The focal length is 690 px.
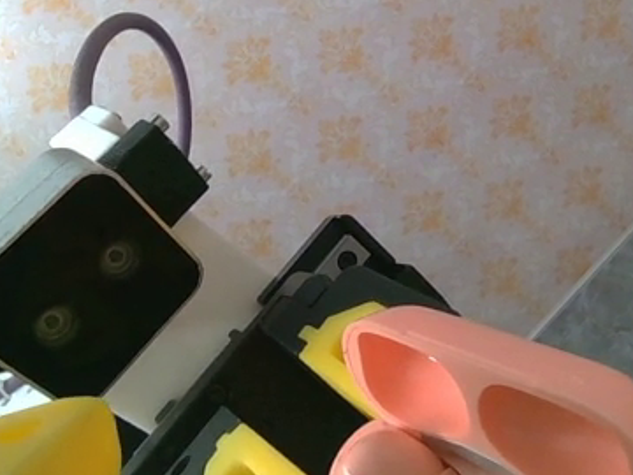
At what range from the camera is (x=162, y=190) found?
16.5 cm

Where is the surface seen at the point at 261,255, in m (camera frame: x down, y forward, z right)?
(0.018, 0.755, -0.058)

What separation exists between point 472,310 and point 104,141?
2.228ft

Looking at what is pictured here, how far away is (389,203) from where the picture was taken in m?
0.748

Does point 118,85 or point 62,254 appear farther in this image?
point 118,85

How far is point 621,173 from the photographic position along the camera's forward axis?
0.757m

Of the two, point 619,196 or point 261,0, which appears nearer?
point 261,0

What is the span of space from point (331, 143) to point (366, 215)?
8.9cm

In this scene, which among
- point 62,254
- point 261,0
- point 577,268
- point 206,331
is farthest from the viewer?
point 577,268

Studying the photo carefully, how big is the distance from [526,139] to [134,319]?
2.134 ft

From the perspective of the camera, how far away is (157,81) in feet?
2.240

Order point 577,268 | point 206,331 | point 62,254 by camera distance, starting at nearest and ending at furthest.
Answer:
point 62,254 → point 206,331 → point 577,268

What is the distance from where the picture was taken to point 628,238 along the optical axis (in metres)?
0.690

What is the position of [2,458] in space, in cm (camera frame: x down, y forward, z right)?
(2.3, 7.9, -3.3)

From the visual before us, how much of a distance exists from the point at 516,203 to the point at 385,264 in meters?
0.601

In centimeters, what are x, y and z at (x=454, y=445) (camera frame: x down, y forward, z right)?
(3.3, 11.0, 2.2)

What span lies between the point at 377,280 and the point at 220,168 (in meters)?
0.577

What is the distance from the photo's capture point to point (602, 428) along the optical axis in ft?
0.293

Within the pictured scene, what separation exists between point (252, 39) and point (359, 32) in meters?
0.108

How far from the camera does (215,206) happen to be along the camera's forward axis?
73.3 centimetres

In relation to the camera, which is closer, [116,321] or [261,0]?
[116,321]

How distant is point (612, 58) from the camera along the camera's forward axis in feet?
2.335

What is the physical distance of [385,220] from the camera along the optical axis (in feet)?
2.473
